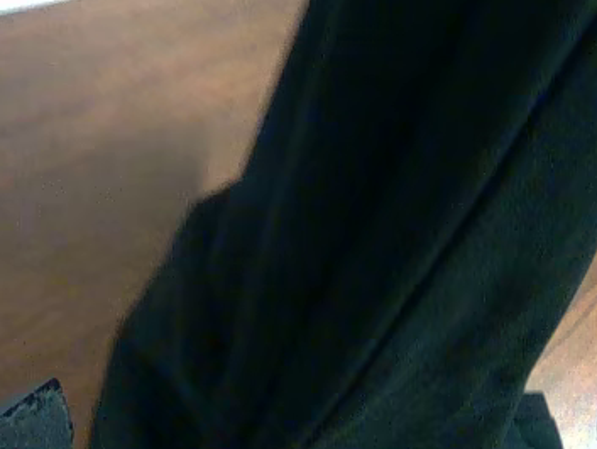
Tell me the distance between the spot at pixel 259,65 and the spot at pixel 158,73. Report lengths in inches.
About 3.1 in apart.
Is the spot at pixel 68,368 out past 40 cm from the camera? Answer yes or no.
No
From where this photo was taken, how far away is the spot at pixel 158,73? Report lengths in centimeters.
40.5 cm from the camera.
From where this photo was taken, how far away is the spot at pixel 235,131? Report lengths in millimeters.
Roughly 388 mm from the viewpoint.
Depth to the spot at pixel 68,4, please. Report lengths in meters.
Roughly 0.428 m.
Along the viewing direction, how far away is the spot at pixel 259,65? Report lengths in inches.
That's 17.0 in.
